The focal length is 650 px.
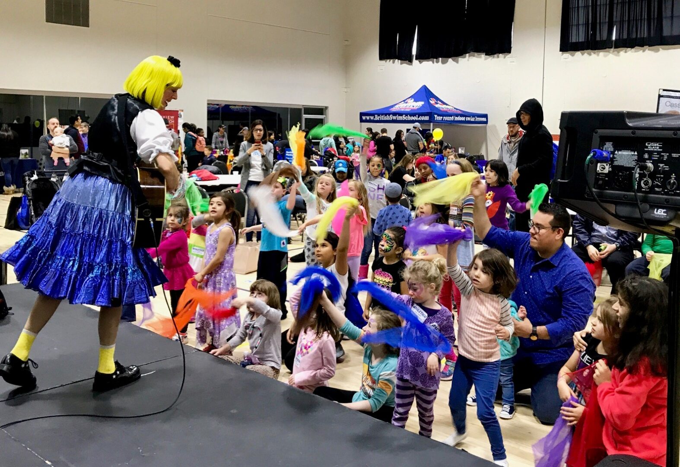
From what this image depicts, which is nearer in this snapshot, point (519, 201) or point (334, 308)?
point (334, 308)

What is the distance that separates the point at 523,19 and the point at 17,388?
1440 centimetres

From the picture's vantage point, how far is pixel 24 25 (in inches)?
520

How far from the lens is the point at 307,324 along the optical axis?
3.20m

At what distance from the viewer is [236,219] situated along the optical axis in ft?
14.0

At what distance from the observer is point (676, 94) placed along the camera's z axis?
9.62 meters

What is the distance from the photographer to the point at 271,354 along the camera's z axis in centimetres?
357

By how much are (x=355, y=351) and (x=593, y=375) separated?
224 cm

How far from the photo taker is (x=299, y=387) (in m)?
3.18

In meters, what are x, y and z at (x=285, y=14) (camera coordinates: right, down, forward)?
(-1.45, -5.80, 17.30)

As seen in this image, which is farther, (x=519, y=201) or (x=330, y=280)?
(x=519, y=201)

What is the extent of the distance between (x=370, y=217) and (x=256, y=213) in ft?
8.03

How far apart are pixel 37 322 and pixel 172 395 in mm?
605

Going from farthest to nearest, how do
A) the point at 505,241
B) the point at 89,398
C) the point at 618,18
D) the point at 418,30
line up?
1. the point at 418,30
2. the point at 618,18
3. the point at 505,241
4. the point at 89,398

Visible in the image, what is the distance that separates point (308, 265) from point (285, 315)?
0.97 metres

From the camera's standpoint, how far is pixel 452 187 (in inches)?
113

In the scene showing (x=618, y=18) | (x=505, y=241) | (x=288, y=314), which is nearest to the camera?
(x=505, y=241)

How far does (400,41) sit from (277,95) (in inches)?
141

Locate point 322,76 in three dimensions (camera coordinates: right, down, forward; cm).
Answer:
(-50, -441, 1833)

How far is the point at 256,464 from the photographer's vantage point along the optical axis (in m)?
2.13

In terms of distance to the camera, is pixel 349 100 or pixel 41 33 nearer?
pixel 41 33

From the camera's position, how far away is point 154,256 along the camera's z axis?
530 cm

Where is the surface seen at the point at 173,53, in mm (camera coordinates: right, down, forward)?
(-3944, -4262, 15469)
